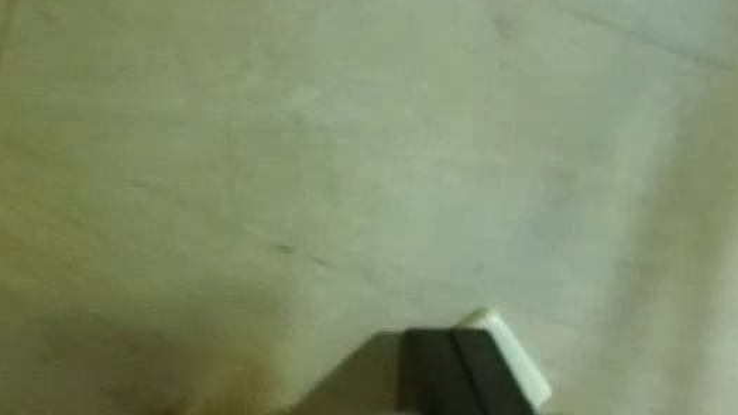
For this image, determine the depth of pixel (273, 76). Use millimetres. roughly 162 millimetres
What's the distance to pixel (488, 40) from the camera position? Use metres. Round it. roughly 0.16 metres
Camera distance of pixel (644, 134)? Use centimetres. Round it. roughly 17 centimetres
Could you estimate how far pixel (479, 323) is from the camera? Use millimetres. roughly 176 millimetres
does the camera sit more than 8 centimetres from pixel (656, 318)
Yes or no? yes
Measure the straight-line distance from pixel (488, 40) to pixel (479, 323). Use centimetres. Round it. roughly 5 centimetres
